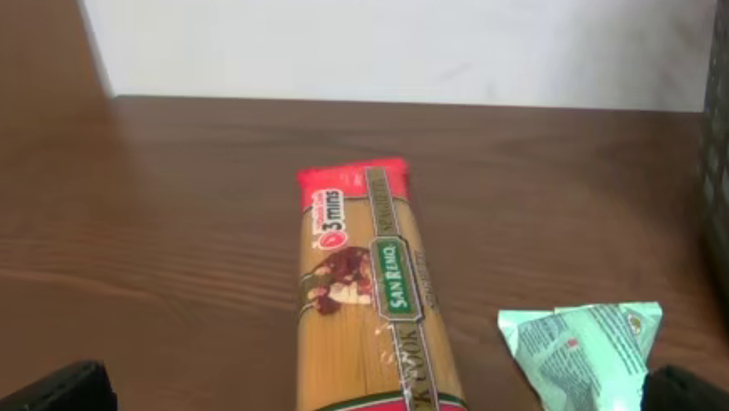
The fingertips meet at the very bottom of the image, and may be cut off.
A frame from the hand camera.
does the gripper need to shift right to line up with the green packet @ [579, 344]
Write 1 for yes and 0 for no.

1

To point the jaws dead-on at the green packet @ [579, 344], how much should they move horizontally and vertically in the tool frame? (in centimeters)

right by 9.8 cm / down by 10.5 cm

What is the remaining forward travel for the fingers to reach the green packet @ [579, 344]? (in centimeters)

approx. 13.3 cm

